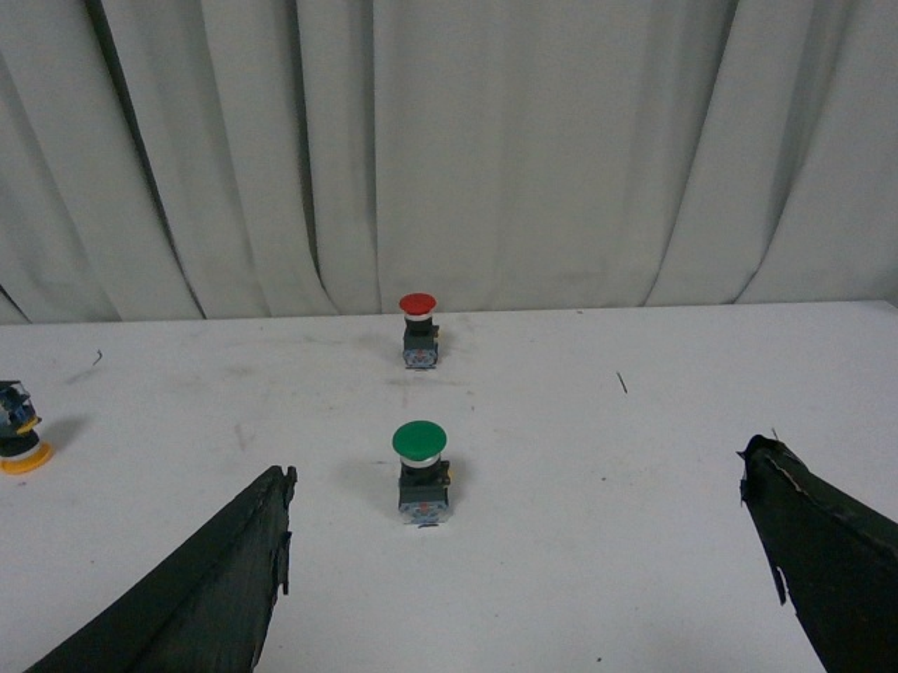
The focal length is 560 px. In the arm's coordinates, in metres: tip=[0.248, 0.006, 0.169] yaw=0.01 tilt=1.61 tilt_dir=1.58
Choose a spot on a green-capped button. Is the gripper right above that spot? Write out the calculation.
Green-capped button: pixel (423, 473)
Where the gripper would land: below the image
Offset right in the image: about -0.034 m
Offset up in the image: about 0.231 m
Image right, in the arm's axes = (cos(yaw), sin(yaw)) = (cos(0.01), sin(0.01)) = (1.000, 0.010)
Image up, in the arm's axes = (-sin(yaw), cos(yaw)) = (-0.010, 1.000)
Move = offset right * image right + offset up * image up = -0.034 * (1.000, 0.010) + 0.231 * (-0.010, 1.000) = (-0.036, 0.231) m
Target = tip + move = (0.248, 0.006) + (-0.036, 0.231) = (0.212, 0.237) m
Distance to move = sqrt((-0.036)^2 + 0.231^2) = 0.234 m
Lined up (within 0.02 m)? 0.234 >= 0.02, so no
